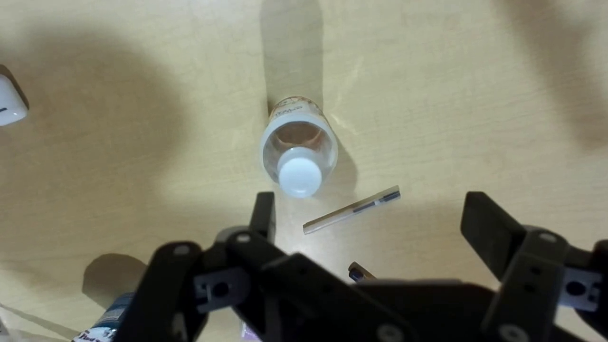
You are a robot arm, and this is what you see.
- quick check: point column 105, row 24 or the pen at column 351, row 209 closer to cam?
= point column 105, row 24
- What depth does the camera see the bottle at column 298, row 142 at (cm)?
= 26.8
